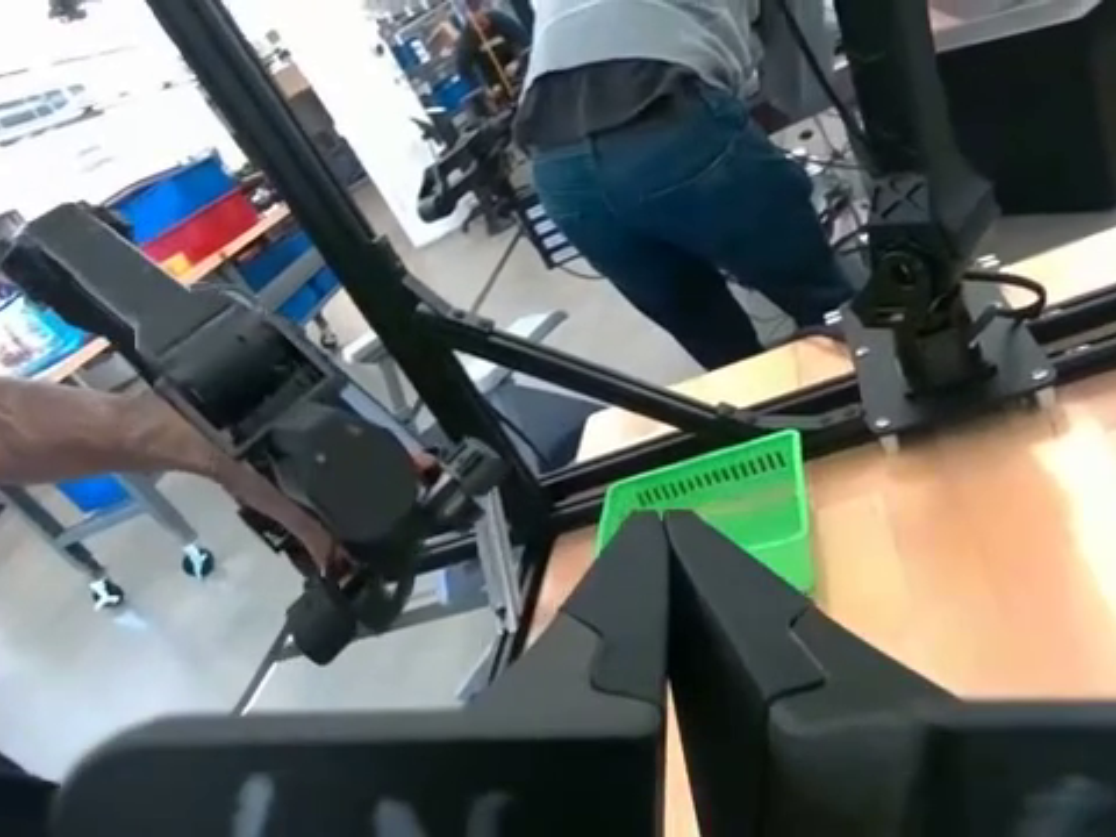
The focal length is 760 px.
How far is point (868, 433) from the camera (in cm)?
56.5
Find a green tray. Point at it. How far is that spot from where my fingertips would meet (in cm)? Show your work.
Where the fingertips would meet: at (669, 540), depth: about 10.9 cm
Green tray: at (742, 484), depth: about 55.5 cm
Forward = object depth - fingertip depth = 55.5 - 10.9 = 44.6 cm
Right of the fingertips: about 9.7 cm
Down from the fingertips: about 3.5 cm
Straight-line distance = sqrt(forward^2 + right^2 + down^2) = sqrt(44.6^2 + 9.7^2 + 3.5^2) = 45.8 cm
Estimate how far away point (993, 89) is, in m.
2.149
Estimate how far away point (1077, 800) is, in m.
0.035
